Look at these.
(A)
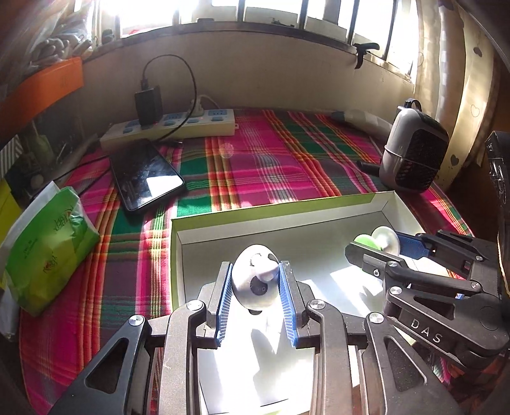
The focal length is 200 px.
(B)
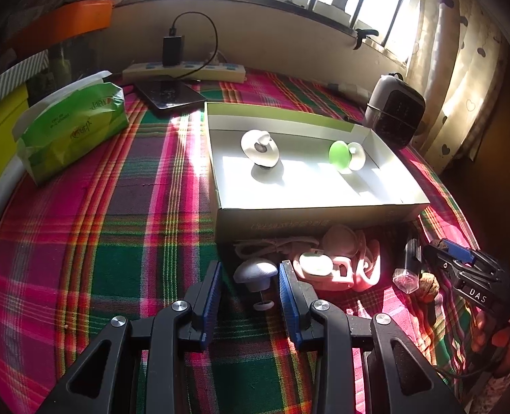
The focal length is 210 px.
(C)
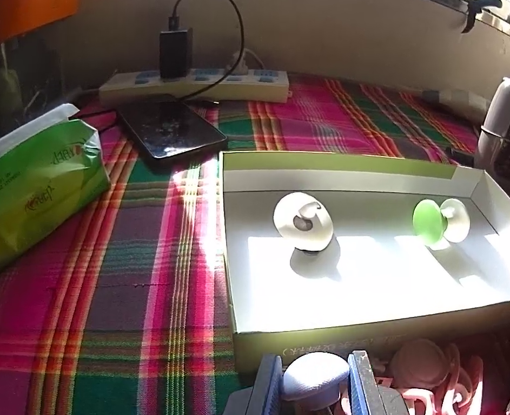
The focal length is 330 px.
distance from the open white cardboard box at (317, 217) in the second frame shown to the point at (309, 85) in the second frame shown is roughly 50.8 cm
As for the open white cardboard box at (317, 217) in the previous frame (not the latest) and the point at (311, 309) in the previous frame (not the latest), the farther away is the open white cardboard box at (317, 217) in the previous frame (not the latest).
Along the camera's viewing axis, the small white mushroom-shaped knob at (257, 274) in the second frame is 10.8 cm out.
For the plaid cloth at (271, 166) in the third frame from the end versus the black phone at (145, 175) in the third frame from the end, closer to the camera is the black phone.
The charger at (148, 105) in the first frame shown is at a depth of 25.4 cm.
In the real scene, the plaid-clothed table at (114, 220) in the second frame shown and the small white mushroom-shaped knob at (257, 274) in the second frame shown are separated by 11.1 cm, point to point.
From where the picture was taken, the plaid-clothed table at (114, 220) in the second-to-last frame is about 13.0 cm away.
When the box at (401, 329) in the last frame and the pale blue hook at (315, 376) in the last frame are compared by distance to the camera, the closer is the pale blue hook.
